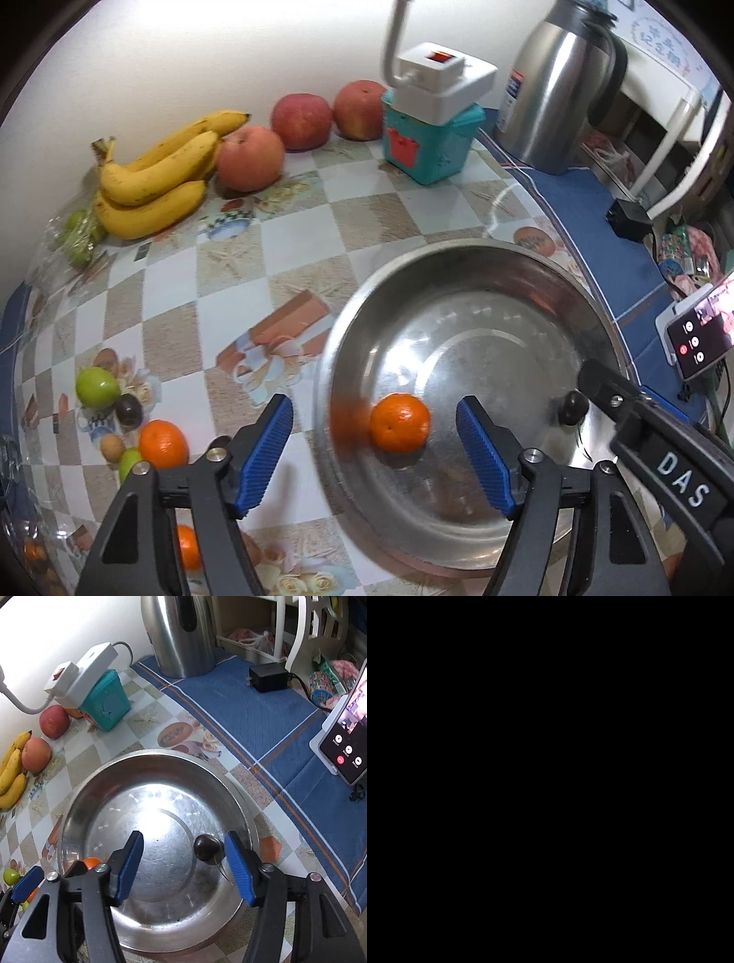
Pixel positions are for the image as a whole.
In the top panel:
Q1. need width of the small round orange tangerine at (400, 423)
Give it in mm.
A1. Approximately 37 millimetres.

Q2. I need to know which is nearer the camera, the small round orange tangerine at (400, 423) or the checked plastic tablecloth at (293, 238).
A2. The small round orange tangerine.

